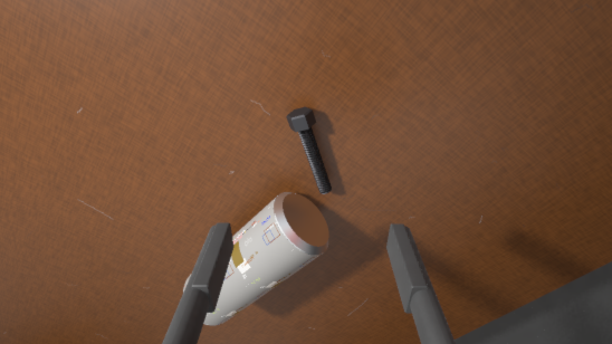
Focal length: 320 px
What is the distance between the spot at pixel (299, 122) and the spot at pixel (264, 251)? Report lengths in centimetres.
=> approximately 9.2 cm
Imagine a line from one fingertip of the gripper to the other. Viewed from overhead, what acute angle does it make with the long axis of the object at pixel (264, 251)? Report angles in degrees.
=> approximately 48°
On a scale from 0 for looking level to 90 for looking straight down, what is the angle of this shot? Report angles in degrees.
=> approximately 57°
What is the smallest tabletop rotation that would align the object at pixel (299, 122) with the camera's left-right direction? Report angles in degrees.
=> approximately 72°
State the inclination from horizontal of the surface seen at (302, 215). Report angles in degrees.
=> approximately 90°
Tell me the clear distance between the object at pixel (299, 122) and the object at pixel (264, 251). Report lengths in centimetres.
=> approximately 1.4 cm
